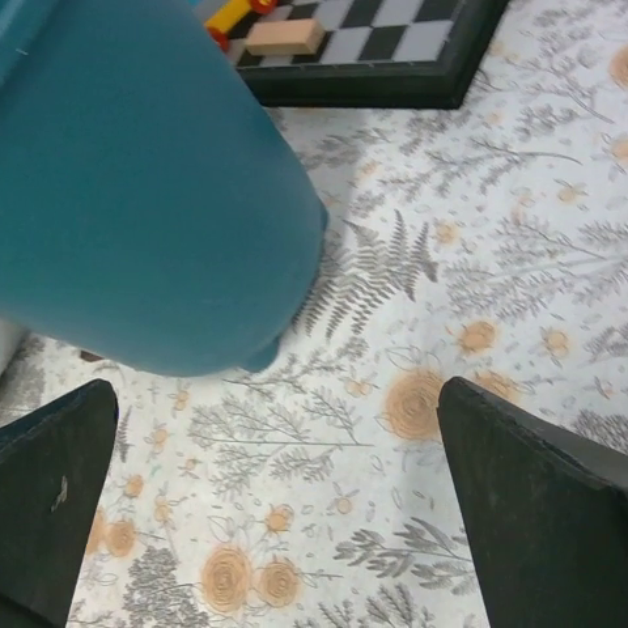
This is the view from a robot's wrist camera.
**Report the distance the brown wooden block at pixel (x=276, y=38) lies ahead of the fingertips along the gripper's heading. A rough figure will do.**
0.43m

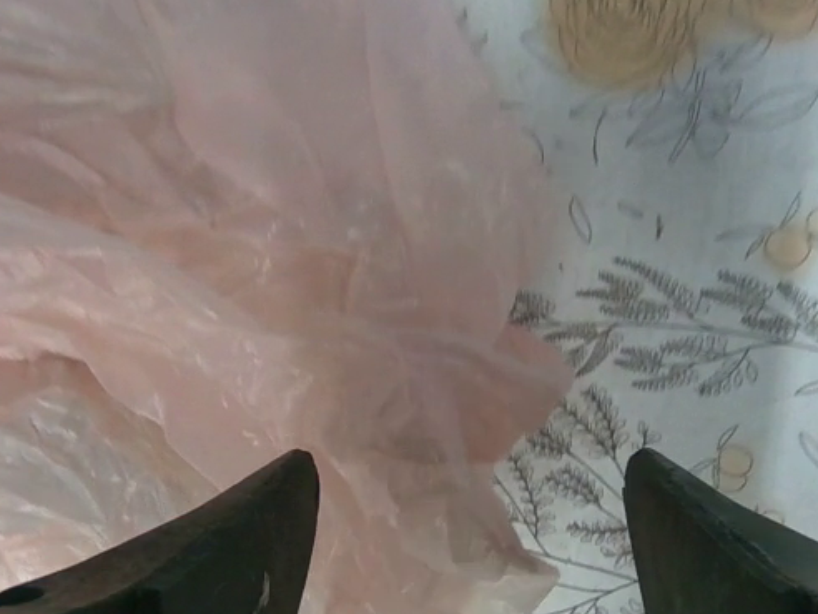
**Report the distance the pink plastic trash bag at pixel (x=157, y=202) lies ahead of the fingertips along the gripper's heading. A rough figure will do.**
0.08m

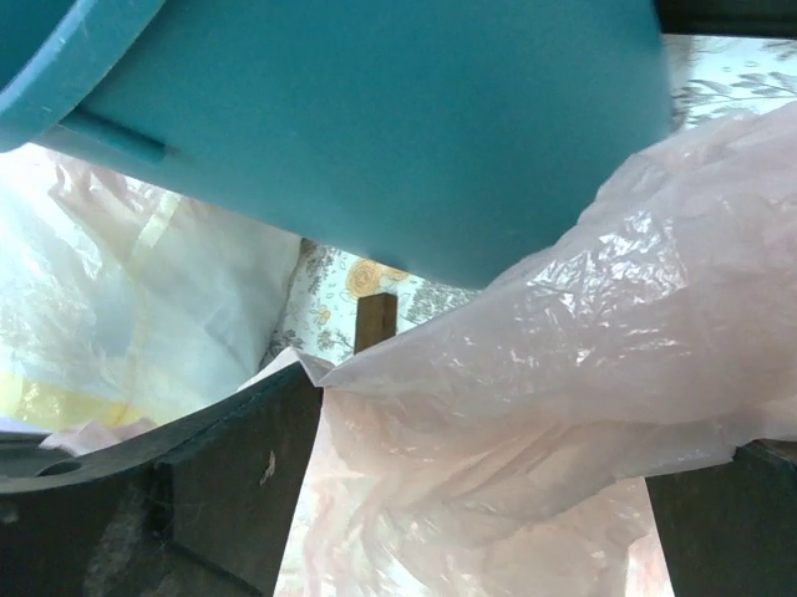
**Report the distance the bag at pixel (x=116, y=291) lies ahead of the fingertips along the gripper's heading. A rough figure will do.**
0.14m

